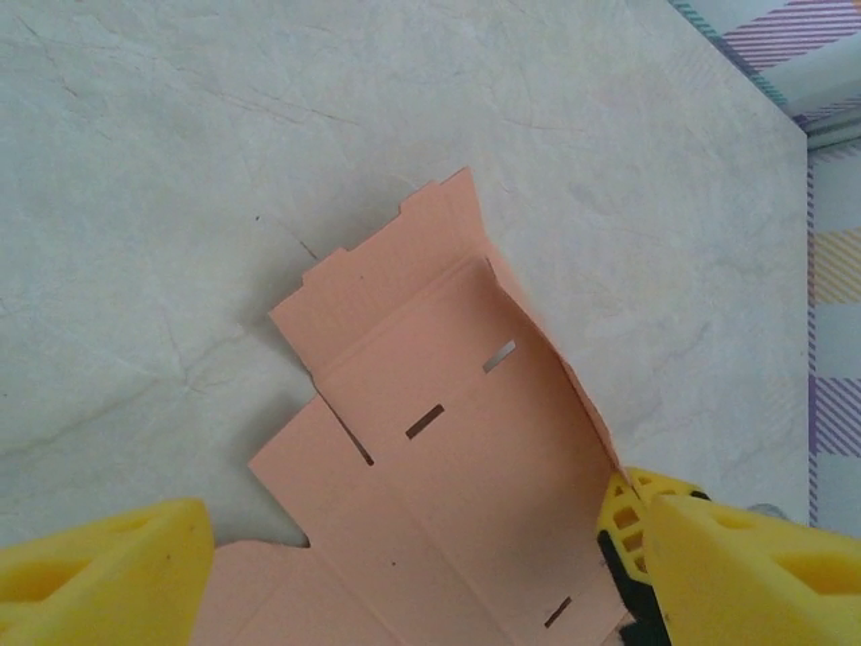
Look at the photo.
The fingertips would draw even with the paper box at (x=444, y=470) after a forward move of 121 mm.
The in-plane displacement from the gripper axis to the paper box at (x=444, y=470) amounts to 10 mm to the right and 94 mm down.
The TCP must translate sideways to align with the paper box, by 10 mm to the right.
